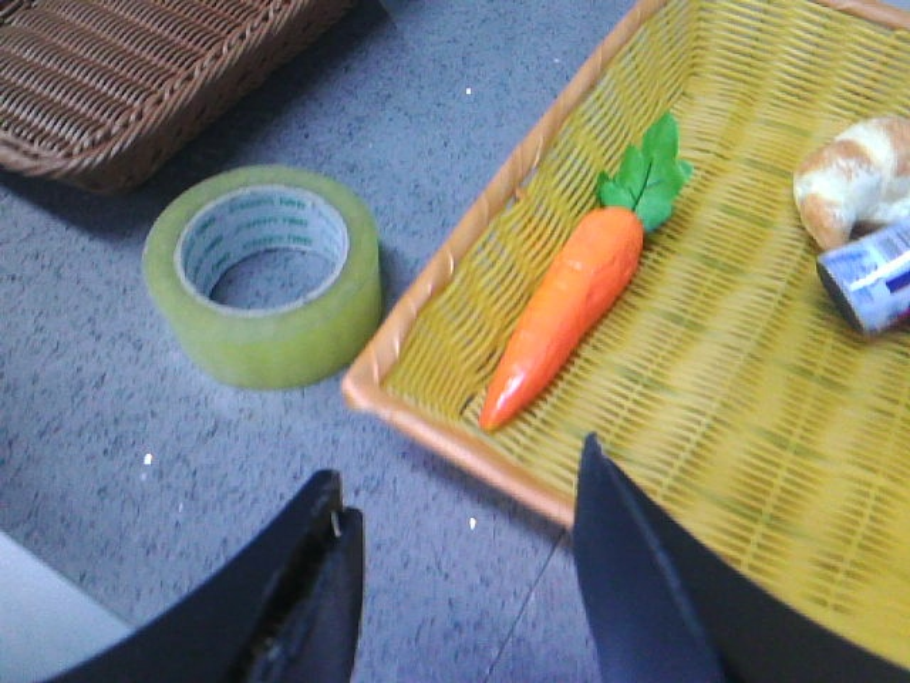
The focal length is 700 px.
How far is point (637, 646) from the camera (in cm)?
8.2
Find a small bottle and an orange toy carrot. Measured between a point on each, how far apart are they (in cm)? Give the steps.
Small bottle: pixel (863, 273), depth ~ 33.9 cm
Orange toy carrot: pixel (592, 269), depth ~ 34.3 cm
Offset in the image plane ~ 12.9 cm
Depth offset = 34.3 - 33.9 = 0.4 cm
Distance = sqrt(offset in the image plane**2 + depth offset**2) = sqrt(12.9**2 + 0.4**2) = 12.9 cm
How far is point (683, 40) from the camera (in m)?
0.45
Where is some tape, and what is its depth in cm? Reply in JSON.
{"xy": [245, 212], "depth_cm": 37.0}
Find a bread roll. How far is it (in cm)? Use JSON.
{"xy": [850, 184], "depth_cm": 37.5}
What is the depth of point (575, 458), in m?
0.32
